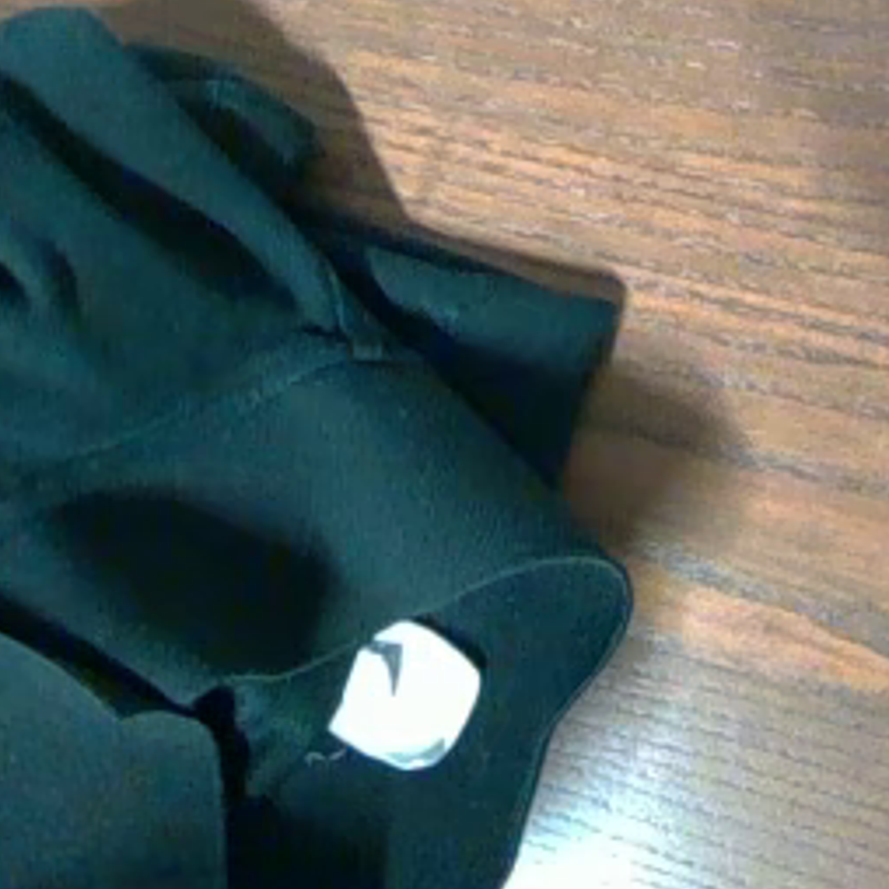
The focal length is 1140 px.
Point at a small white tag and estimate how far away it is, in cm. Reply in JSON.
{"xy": [414, 680], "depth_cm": 25.7}
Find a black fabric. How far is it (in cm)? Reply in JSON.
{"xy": [166, 414], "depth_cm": 27.3}
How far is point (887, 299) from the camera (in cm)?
27.0
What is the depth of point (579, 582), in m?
0.249
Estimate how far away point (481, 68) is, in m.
0.302
